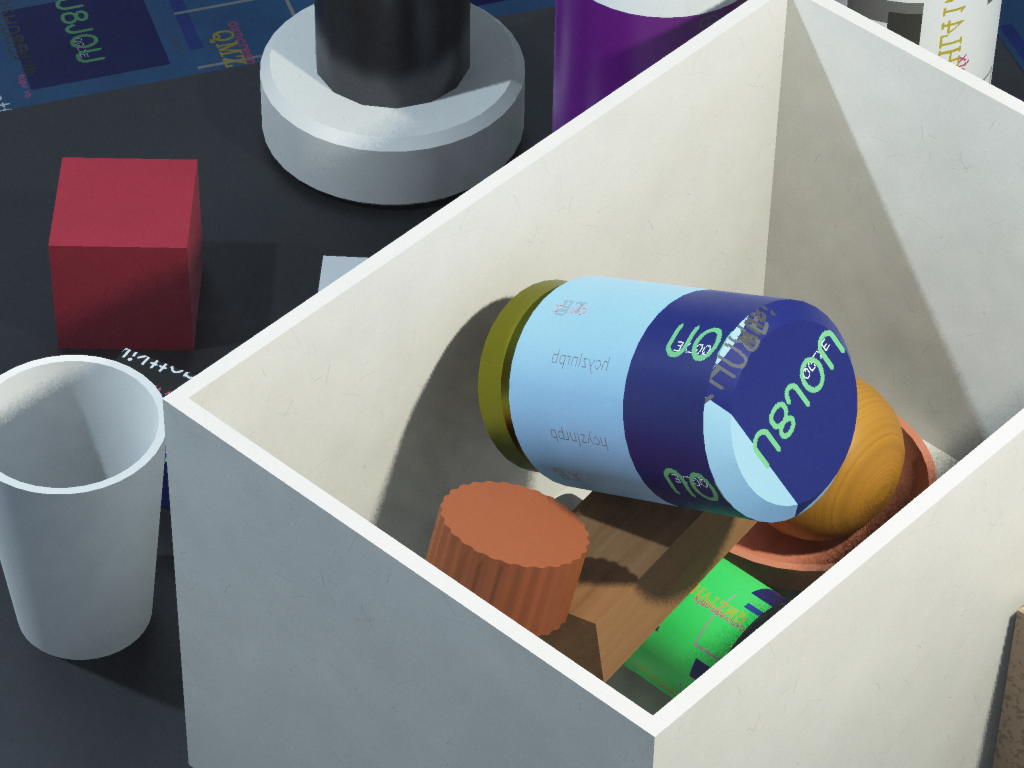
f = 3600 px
Q: Calculate the distance from the cup located at <86, 532> to the block located at <126, 253>.
A: 17 centimetres
Q: Quick one: depth of the jar located at <671, 394>?
A: 112 centimetres
Q: In the actual world, the cap located at <511, 550> is how far from the jar located at <671, 394>?
A: 7 centimetres
Q: Please report the distance between the lens and the cap located at <511, 550>.
A: 113 centimetres
Q: how far away is point <865, 298> from the camera in this shot
A: 132 centimetres
Q: How far into the scene is the block located at <126, 253>, counting from the camera?
A: 134 centimetres
Q: Has the cup located at <86, 532> got more than 68 centimetres of space between it and the camera? (Y/N)
A: Y
